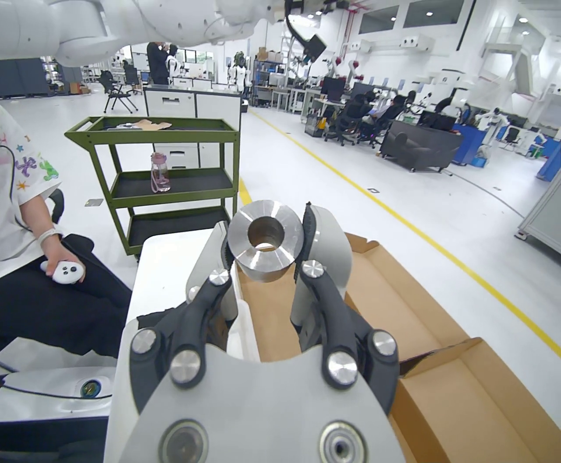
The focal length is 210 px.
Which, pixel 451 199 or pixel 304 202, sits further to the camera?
pixel 451 199

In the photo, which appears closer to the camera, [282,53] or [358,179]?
[358,179]

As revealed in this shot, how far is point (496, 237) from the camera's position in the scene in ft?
6.043

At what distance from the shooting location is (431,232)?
1.809 m

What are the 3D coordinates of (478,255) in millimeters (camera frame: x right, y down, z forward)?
(1661, 285, 1601)

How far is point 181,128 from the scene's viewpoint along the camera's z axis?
115.1cm

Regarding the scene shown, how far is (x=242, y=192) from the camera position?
2.042 meters

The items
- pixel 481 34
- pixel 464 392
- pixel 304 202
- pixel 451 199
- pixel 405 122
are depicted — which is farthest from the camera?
pixel 481 34

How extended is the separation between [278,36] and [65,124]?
500.0 centimetres

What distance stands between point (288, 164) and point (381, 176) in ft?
4.080

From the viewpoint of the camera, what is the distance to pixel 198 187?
1.218 metres

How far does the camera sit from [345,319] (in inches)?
2.75

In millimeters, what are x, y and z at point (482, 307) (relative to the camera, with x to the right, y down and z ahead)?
(1282, 536, 1190)

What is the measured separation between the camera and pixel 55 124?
2.979 metres

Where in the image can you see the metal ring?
[265, 245]

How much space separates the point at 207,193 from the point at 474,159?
4.839 meters

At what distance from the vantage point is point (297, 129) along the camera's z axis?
4372 millimetres

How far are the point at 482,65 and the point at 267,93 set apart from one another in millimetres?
4670
